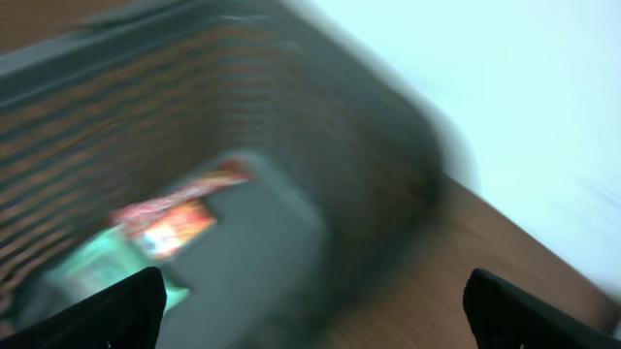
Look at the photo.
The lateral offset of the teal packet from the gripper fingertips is 256mm left.
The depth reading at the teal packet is 389mm.
